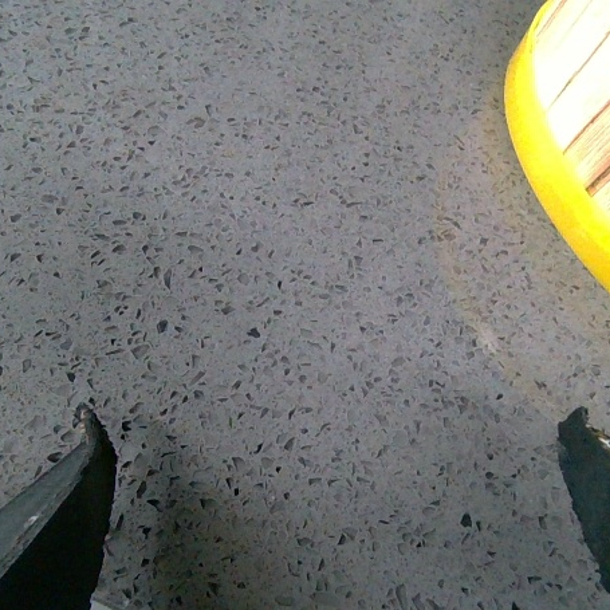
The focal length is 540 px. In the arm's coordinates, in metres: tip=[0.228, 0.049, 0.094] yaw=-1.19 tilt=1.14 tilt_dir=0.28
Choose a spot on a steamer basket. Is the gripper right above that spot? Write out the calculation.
Steamer basket: at (609, 79)
Going straight down, the gripper lands at: (298, 479)
Gap right in the picture: about 0.080 m
Gap up in the picture: about 0.107 m
Picture right, in the arm's axes = (cos(yaw), sin(yaw)) = (cos(-1.19), sin(-1.19)) = (0.372, -0.928)
Picture up, in the arm's axes = (-sin(yaw), cos(yaw)) = (0.928, 0.372)
Move = gap right * picture right + gap up * picture up = 0.080 * (0.372, -0.928) + 0.107 * (0.928, 0.372) = (0.129, -0.034) m
New position = tip + move = (0.228, 0.049) + (0.129, -0.034) = (0.357, 0.015) m
Length of the move = sqrt(0.129^2 + (-0.034)^2) = 0.133 m
Lined up (within 0.02 m)? 0.133 >= 0.02, so no
